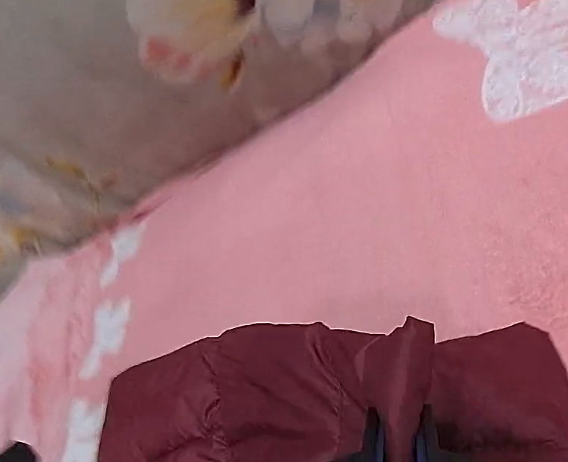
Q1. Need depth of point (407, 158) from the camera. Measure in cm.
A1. ~38.4cm

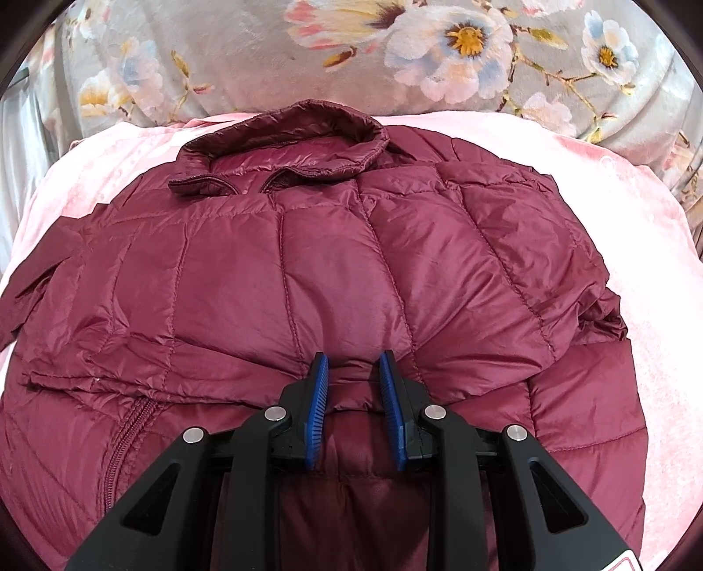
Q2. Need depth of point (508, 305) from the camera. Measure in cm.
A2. ~11.2cm

